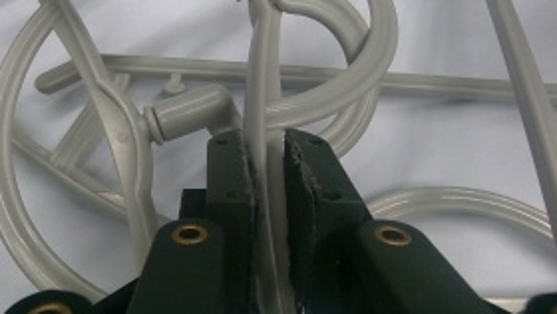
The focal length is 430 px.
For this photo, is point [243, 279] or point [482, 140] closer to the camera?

point [243, 279]

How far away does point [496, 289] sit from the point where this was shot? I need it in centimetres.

approximately 17.2 cm

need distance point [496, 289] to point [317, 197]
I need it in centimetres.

approximately 12.7 cm

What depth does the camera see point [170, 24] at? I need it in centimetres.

approximately 21.6 cm

